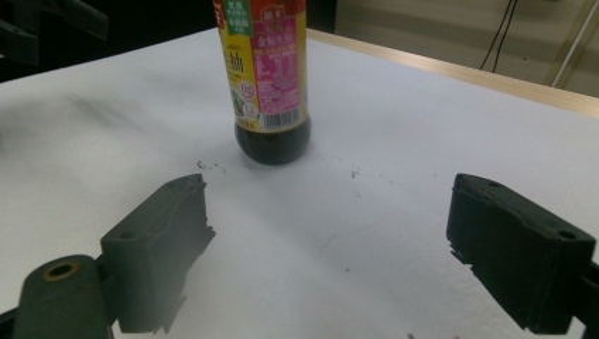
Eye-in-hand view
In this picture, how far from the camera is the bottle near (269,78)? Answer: 8.3 inches
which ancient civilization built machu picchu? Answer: the inca
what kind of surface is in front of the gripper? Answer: a white tabletop with some dark specks
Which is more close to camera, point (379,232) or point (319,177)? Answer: point (379,232)
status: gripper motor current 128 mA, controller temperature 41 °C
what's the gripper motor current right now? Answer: the gripper motor current is 128 mA.
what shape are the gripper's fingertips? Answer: they're chunky and block-like, with jagged inner edges.
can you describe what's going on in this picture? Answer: a bottle of dark liquid with a colourful label stands on a white tabletop, with its top out of frame. two dark gripper fingers reach in from the left and right, held wide open. there's a wooden edge and a pale wall in the background.
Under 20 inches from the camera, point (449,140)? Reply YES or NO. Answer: YES
